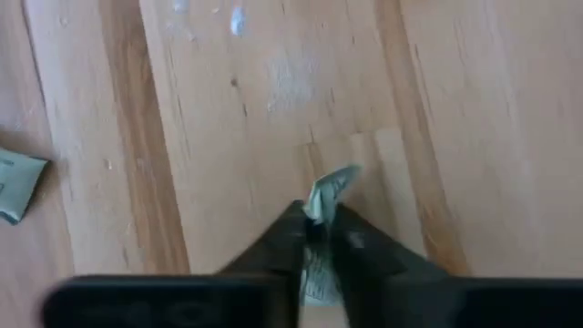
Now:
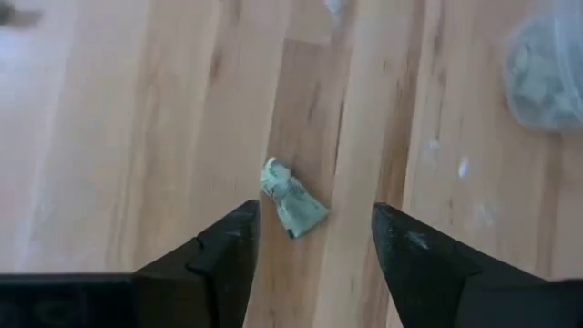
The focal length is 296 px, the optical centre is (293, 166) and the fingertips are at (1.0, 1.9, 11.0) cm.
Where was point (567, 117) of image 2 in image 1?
out of view
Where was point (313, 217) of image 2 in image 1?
[15, 181]
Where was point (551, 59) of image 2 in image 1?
out of view
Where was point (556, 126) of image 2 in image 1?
out of view
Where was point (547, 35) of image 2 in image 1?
out of view
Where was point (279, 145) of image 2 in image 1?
out of view
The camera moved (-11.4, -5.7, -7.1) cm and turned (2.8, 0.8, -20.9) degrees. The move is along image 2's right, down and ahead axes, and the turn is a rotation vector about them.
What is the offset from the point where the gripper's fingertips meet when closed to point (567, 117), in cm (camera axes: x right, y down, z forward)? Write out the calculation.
Same point in image 1: out of view, so can't triangulate
Estimated depth ≈ 17.4 cm
Right of the camera ≈ 16.3 cm
Down from the camera ≈ -2.9 cm
Offset = (right, down, depth) - fingertips = (16.3, -2.9, 17.4) - (1.0, 1.9, 11.0) = (15.3, -4.8, 6.4) cm
If I closed now, would that point be between the fingertips? no
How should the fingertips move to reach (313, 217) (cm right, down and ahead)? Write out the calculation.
Same point in image 1: (15, 181)
Lens distortion: small
Corrected for the turn = (15, 181) rotated by (-2.8, -0.8, 20.9) degrees = (19, 94)
Shift in x = 19 - 313 = -294 px
Pixels from centre = 19 - 293 = -274 px
Depth = (focal length * move right - pixels from centre * move ahead) / shift = (296 * (-11.4) - (-274) * (-7.1)) / (-294) = (-3374.4 - 1945.4) / (-294) = -5319.8 / (-294) = 18.1 cm
Right of the camera = (x - centre x) * depth / focal length = (313 - 293) * 18.1 / 296 = 1.2 cm
Down from the camera = (y - centre y) * depth / focal length = (217 - 166) * 18.1 / 296 = 3.1 cm
Offset = (right, down, depth) - fingertips = (1.2, 3.1, 18.1) - (1.0, 1.9, 11.0) = (0.2, 1.2, 7.1) cm
If I closed now, would that point be between the fingertips? no
